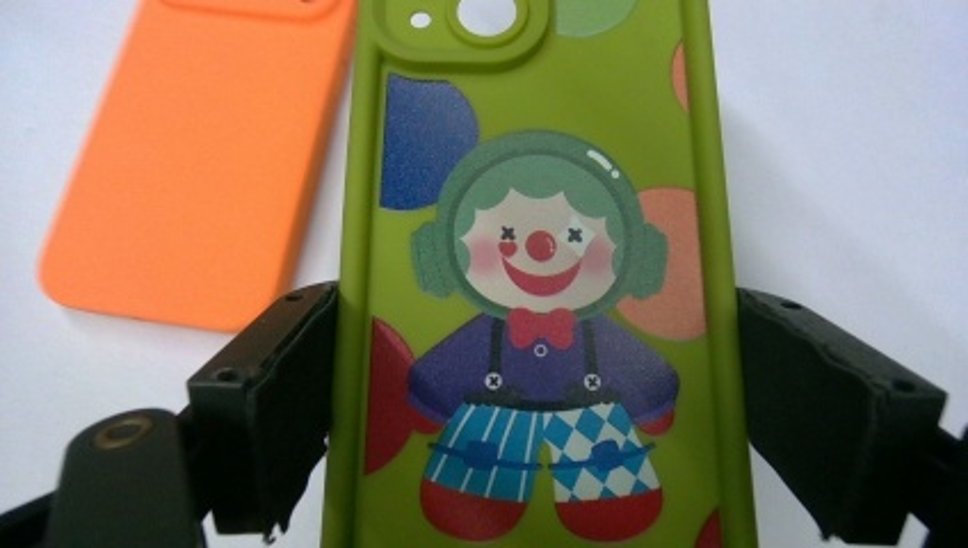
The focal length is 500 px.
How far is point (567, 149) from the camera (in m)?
0.087
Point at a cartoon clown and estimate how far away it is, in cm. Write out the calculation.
Location: (539, 382)
Edges: (543, 133), (543, 476)
Span in pixels = 476 − 133 = 343 px
Actual span ≈ 5.7 cm
Distance = focal length × actual span / span in pixels = 500 × 5.7 / 343 = 8.3 cm
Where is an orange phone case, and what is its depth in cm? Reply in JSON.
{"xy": [176, 231], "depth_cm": 15.5}
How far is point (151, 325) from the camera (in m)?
0.160
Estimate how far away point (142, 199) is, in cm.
15.8
